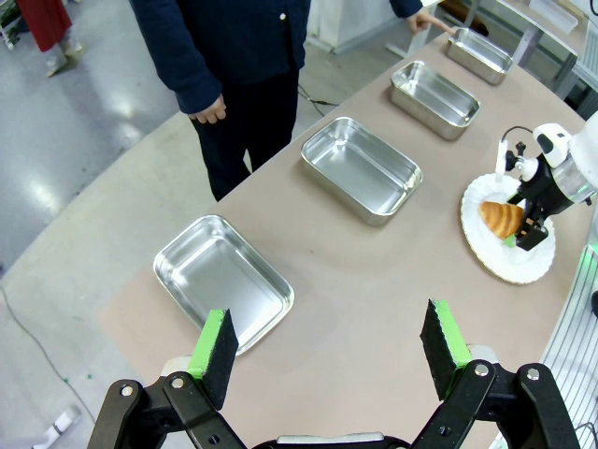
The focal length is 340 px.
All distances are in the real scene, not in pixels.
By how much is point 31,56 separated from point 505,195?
364.1 cm

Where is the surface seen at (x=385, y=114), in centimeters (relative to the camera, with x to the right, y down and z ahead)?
(17.9, -23.7, 65.9)

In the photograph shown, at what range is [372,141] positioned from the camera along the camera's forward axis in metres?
0.569

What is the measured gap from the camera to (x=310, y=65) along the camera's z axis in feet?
6.545

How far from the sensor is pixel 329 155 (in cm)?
58.7

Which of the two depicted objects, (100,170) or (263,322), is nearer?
(263,322)

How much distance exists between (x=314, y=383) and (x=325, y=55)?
2.118 meters

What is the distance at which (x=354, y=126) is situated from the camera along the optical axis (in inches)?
22.60

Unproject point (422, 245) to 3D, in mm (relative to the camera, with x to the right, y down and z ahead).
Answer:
(204, 26, 534)

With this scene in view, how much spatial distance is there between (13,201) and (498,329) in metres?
2.304

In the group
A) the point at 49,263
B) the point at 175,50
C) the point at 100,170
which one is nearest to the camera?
the point at 175,50

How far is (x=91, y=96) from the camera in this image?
1.844 m

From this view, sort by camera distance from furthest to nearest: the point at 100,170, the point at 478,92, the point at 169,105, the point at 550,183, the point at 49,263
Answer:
the point at 169,105, the point at 100,170, the point at 49,263, the point at 478,92, the point at 550,183

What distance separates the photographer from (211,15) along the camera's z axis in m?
0.533

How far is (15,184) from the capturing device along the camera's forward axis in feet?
5.080

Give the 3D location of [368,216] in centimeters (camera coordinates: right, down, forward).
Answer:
(10.8, -2.0, 51.9)

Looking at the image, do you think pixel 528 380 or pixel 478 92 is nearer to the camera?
pixel 528 380

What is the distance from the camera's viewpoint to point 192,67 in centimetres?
57.7

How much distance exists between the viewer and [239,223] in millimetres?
535

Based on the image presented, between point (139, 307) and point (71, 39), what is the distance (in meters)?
2.594

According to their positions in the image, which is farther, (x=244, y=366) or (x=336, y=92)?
(x=336, y=92)

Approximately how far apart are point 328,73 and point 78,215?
166.5 cm

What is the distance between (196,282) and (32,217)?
1657 mm
